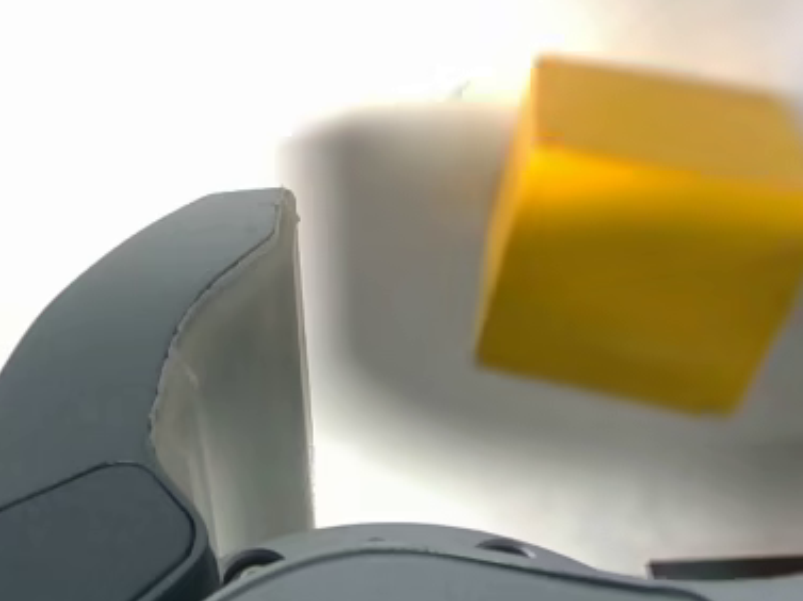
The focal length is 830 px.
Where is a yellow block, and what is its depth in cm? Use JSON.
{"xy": [654, 237], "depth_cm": 11.6}
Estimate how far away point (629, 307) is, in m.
0.123
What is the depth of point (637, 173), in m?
0.111
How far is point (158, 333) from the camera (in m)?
0.090
